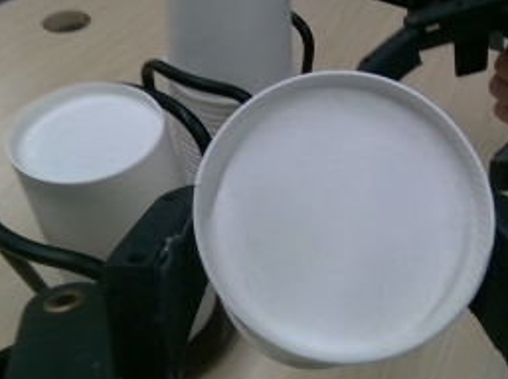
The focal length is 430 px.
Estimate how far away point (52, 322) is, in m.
0.062
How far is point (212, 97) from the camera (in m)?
0.220
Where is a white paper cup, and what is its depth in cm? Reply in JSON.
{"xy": [344, 216], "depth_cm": 8.1}
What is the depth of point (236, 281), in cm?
7.8
